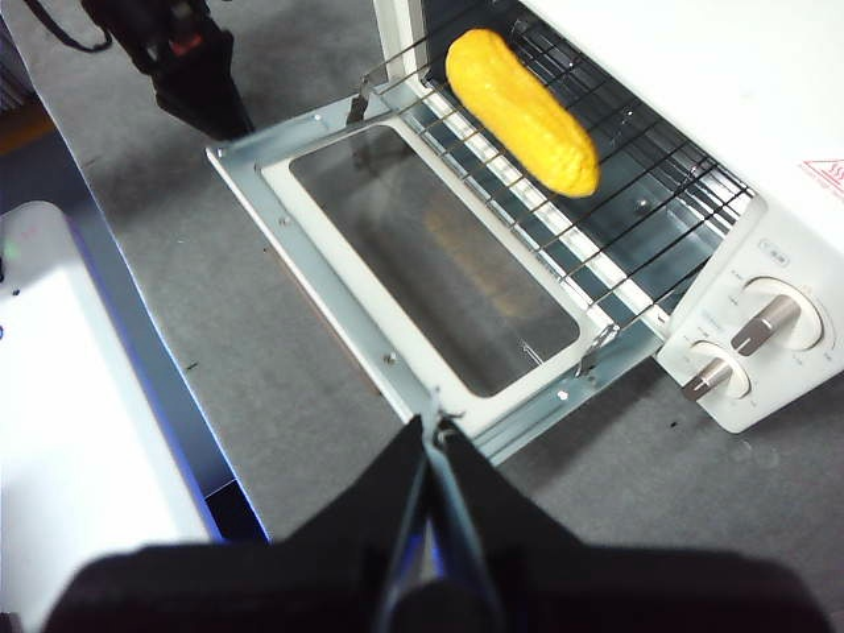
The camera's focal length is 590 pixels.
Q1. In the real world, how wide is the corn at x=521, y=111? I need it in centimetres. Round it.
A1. 4 cm

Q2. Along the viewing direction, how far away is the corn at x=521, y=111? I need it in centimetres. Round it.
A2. 35 cm

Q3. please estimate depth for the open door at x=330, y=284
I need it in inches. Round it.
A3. 14 in

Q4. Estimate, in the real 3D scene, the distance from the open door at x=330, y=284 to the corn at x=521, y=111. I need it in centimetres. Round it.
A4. 15 cm

